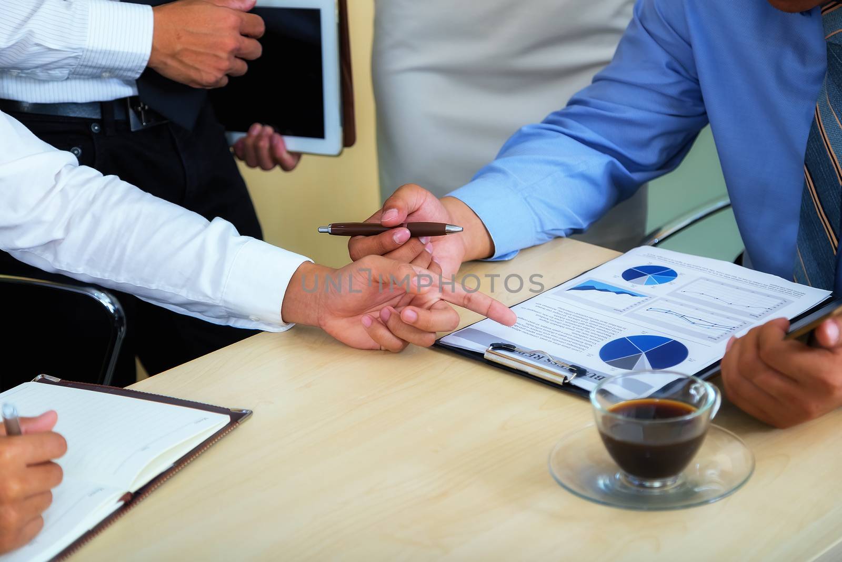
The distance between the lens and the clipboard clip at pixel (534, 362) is 98 centimeters.
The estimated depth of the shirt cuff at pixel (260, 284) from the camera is 112 centimeters.
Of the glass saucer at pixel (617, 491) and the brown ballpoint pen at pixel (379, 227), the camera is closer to the glass saucer.
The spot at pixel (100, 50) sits 138 centimeters from the camera.
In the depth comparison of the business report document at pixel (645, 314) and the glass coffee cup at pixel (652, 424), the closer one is the glass coffee cup.
